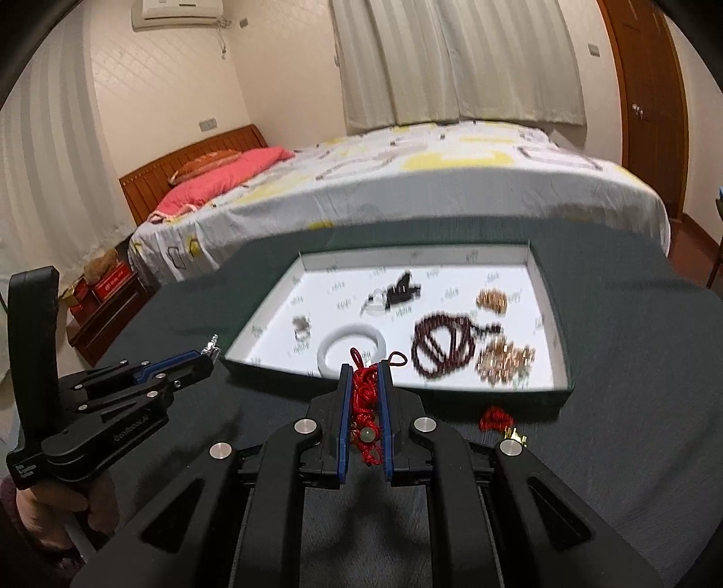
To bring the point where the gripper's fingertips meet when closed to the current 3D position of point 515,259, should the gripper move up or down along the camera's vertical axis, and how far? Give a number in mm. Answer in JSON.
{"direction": "up", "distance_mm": 91}

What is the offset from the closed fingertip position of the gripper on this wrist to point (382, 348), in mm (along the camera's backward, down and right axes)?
(-129, 5, 15)

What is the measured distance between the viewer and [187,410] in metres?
0.25

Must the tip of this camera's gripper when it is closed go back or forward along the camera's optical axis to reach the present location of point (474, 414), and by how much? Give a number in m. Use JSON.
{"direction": "forward", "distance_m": 0.059}

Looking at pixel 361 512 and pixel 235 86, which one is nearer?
pixel 361 512

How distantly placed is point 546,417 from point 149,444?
0.40 m

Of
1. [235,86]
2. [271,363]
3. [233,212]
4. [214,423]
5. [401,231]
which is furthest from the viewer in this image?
[235,86]

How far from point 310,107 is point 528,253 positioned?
2097mm

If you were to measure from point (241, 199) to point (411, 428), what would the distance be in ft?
3.04

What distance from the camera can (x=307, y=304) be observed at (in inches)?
13.92

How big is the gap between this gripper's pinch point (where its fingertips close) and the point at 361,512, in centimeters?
11.0

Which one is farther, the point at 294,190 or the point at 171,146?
the point at 171,146

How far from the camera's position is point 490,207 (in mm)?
477

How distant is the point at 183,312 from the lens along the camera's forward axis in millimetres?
432

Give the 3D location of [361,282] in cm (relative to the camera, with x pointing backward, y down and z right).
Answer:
(-36.1, -2.7, -0.6)

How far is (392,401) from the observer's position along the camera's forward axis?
89 millimetres

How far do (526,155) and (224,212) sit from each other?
33.60 inches

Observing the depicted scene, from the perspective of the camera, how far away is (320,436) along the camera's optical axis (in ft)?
0.24

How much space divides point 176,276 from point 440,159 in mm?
1063

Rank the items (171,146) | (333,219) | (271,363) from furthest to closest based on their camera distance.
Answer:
1. (171,146)
2. (333,219)
3. (271,363)

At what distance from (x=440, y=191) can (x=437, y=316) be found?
34.0 centimetres

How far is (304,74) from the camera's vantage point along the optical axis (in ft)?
4.97

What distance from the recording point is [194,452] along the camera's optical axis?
0.21 meters

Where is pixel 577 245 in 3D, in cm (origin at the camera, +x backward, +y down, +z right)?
(-32.7, -8.9, 32.4)

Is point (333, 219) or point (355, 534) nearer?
point (355, 534)

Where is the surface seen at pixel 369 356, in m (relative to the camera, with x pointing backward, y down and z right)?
(-0.262, 0.050, 0.004)

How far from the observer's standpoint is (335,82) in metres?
1.52
